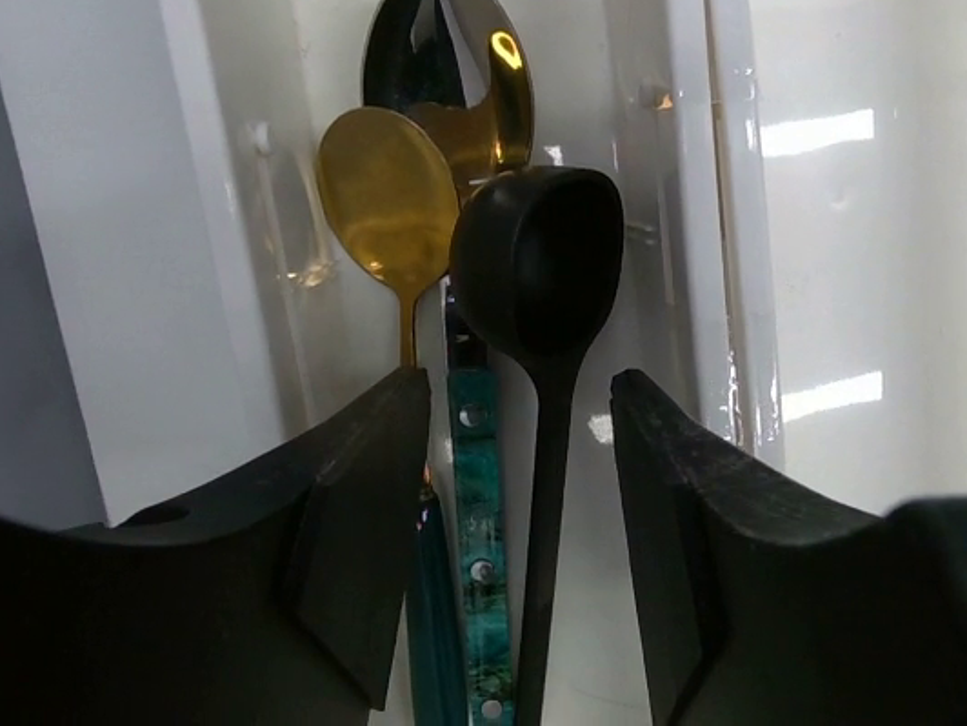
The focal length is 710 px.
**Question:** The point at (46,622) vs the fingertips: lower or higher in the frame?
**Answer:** Lower.

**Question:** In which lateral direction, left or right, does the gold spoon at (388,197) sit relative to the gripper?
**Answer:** Left.

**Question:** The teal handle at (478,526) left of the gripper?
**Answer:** Yes.

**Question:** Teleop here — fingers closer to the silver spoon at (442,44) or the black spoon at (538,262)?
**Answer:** The black spoon.

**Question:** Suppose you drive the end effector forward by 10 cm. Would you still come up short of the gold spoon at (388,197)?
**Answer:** No.

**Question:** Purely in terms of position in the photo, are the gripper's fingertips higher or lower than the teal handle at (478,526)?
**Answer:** Higher.

